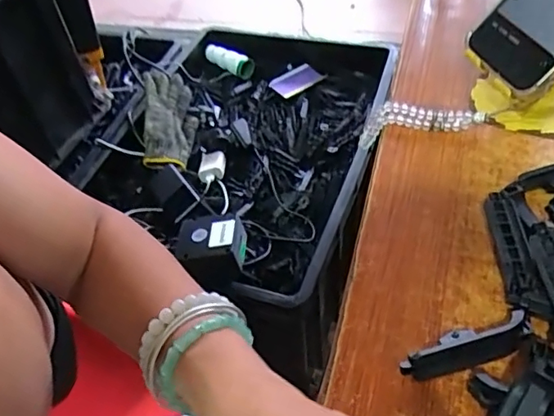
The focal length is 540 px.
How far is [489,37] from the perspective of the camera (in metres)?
0.406

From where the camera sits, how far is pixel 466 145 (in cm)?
40.8

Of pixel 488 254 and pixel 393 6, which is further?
pixel 393 6

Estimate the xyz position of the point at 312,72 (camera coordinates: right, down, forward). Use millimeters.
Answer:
(69, -266, 1056)

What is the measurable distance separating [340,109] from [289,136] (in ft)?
0.362

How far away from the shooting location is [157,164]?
88.3cm

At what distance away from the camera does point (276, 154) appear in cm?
92.4

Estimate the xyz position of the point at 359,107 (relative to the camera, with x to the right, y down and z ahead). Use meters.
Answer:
(0.150, -0.182, 0.977)

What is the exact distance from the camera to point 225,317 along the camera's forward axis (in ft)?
0.908

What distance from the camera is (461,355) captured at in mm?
286

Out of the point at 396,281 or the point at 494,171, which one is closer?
the point at 396,281

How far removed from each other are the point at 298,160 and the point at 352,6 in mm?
1061

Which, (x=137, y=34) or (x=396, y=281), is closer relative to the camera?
(x=396, y=281)

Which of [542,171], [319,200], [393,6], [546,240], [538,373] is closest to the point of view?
[538,373]

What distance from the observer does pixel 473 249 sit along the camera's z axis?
344mm

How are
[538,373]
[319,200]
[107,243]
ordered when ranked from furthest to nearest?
[319,200] → [107,243] → [538,373]

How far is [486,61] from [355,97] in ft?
1.937

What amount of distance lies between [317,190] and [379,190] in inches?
17.89

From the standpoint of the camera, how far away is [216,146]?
925mm

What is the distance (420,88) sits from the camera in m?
0.466

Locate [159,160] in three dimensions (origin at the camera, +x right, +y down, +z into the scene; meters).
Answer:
(-0.193, -0.077, 0.880)

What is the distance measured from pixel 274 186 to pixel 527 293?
60.1cm

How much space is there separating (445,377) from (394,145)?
18.8cm
